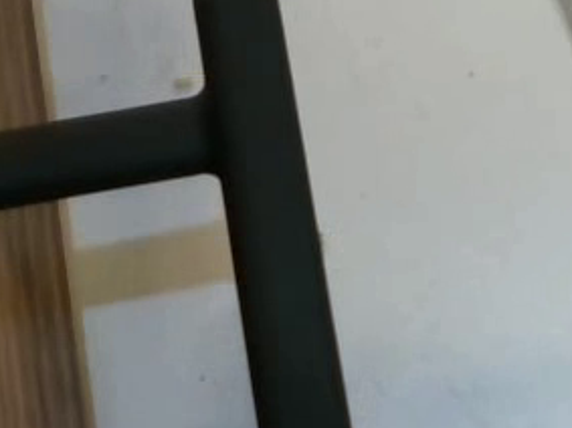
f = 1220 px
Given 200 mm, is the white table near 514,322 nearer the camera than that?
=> Nope.
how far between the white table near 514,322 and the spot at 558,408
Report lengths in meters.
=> 0.021 m.
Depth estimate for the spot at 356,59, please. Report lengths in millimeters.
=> 282 mm.
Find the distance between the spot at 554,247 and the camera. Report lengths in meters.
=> 0.263 m.
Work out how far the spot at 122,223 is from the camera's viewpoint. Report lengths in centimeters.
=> 27.8 cm.
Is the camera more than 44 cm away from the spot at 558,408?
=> Nope.
